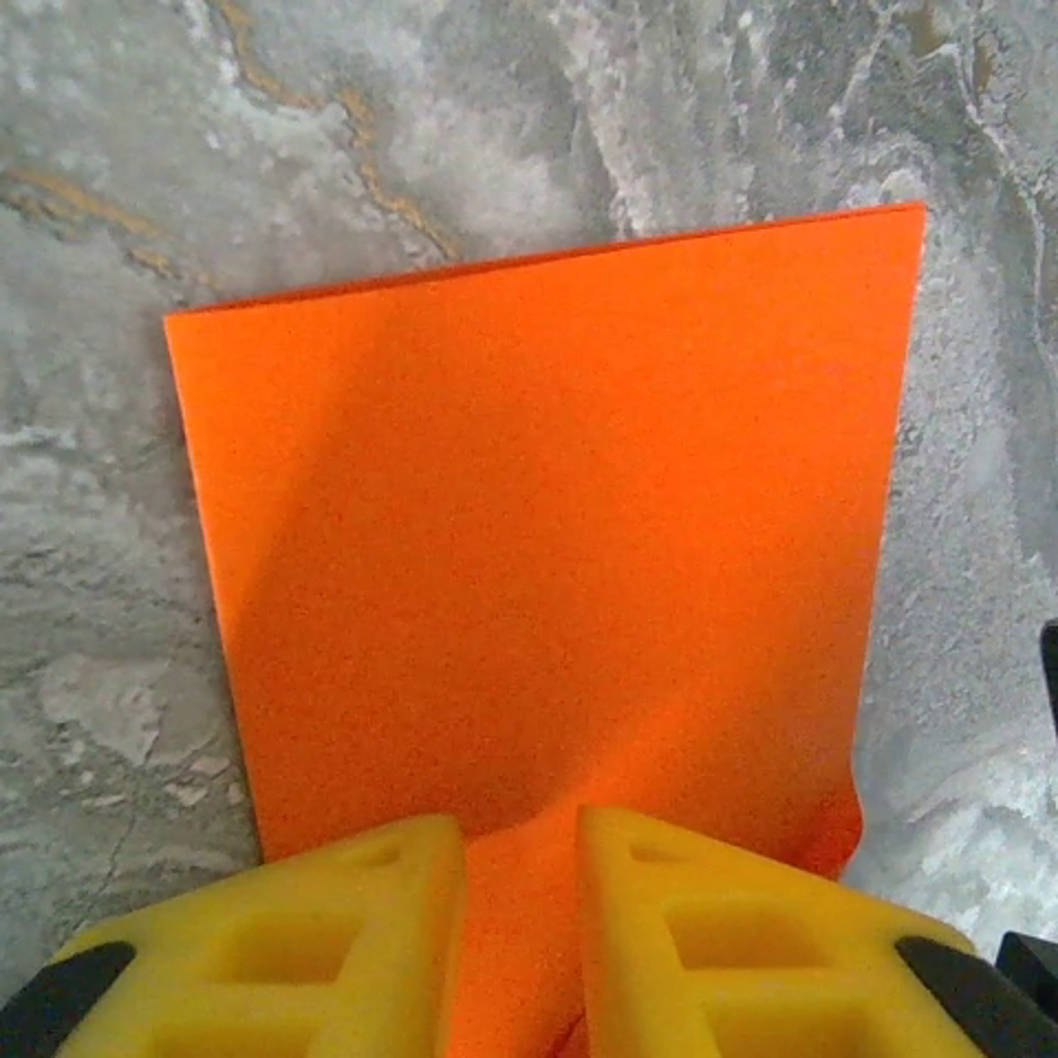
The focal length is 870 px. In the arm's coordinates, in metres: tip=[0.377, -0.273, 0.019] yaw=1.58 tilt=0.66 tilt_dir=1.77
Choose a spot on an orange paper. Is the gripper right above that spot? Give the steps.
Orange paper: pixel (541, 512)
Where the gripper would land: (493, 842)
Error right in the picture ≈ 0.005 m
Error up in the picture ≈ 0.037 m
Picture right, in the arm's axes = (cos(yaw), sin(yaw)) = (cos(1.58), sin(1.58)) = (-0.009, 1.000)
Picture up, in the arm's axes = (-sin(yaw), cos(yaw)) = (-1.000, -0.009)
Move = error right × picture right + error up × picture up = 0.005 × (-0.009, 1.000) + 0.037 × (-1.000, -0.009) = (-0.037, 0.005) m
New position = tip + move = (0.377, -0.273) + (-0.037, 0.005) = (0.340, -0.268) m
Length of the move = √((-0.037)² + 0.005²) = 0.037 m
Lined up (within 0.02 m)? 0.037 ≥ 0.02, so no
